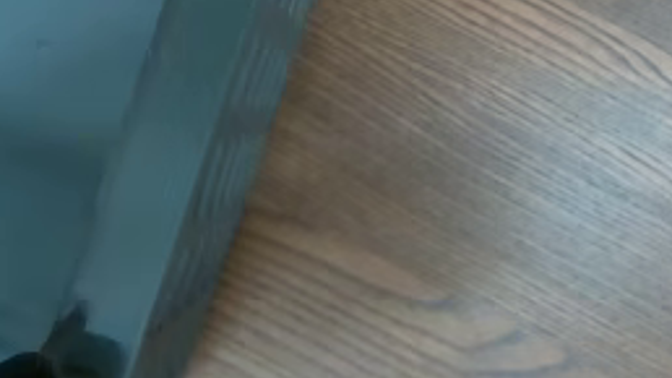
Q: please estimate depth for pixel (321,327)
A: About 443 mm
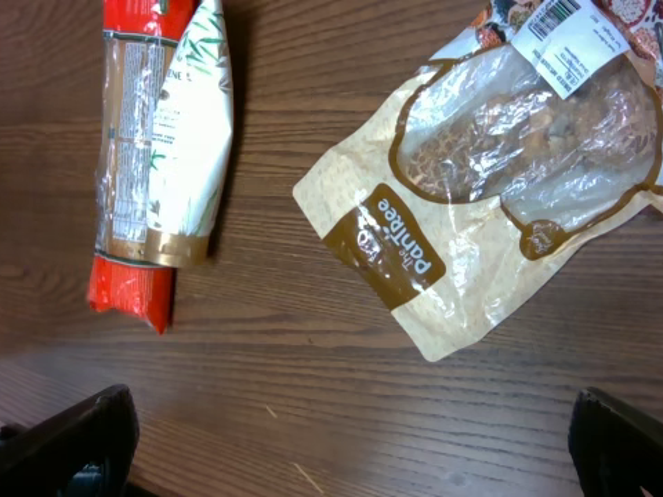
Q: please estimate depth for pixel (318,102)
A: About 325 mm
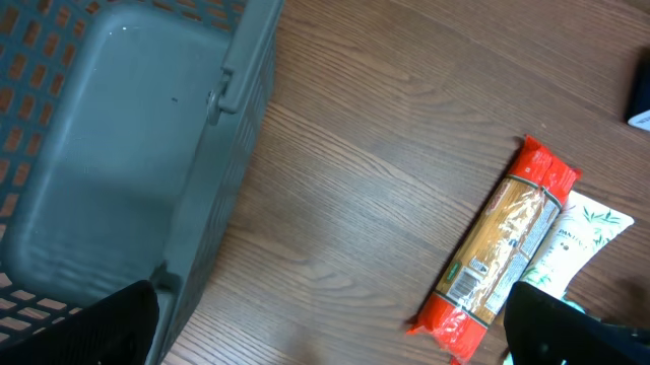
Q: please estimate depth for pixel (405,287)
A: About 435 mm
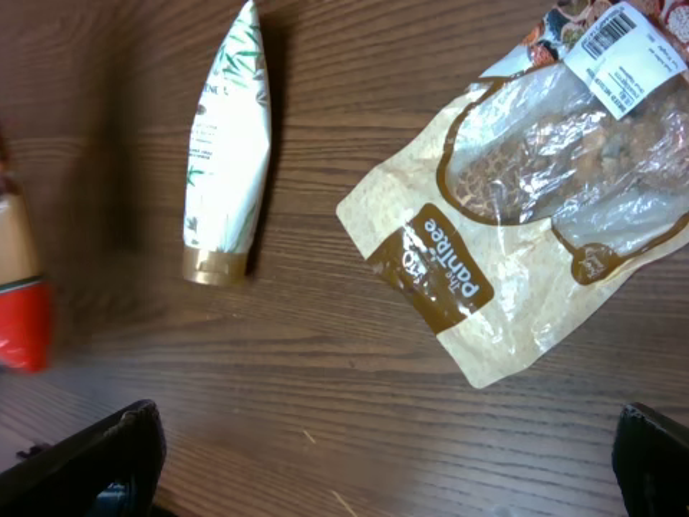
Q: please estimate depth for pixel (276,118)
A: About 370 mm
